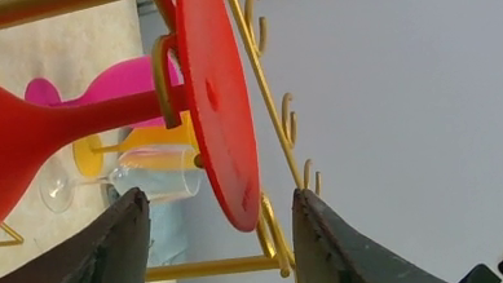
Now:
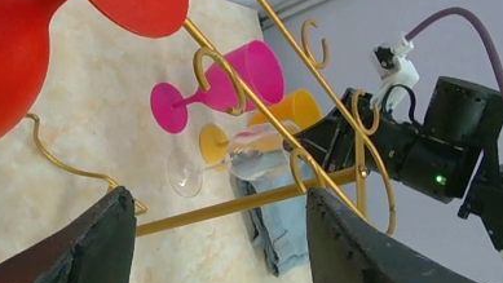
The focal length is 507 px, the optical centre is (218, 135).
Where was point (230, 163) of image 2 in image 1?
[116, 179]
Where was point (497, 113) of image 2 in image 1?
moved
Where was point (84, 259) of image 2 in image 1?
on the gripper
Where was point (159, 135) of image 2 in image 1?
hidden
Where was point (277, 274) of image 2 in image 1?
out of view
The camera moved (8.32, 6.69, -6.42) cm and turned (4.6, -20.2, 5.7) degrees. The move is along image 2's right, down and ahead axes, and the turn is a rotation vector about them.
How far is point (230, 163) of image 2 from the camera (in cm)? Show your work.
Same point in image 1: (116, 179)
Lens distortion: small
Corrected for the turn = (116, 179) rotated by (-4.6, 20.2, -5.7) degrees = (303, 221)
Disparity in x = 303 − 230 = 73 px
Pixels from centre = 303 − 218 = 85 px
Depth = (focal length × move right − pixels from centre × move ahead) / disparity = (507 × 8.32 − 85 × (-6.42)) / 73 = (4218.24 − (-545.7)) / 73 = 4763.94 / 73 = 65.3 cm
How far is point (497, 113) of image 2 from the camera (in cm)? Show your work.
Same point in image 1: it moved, so can't triangulate
Estimated depth ≈ 45.5 cm
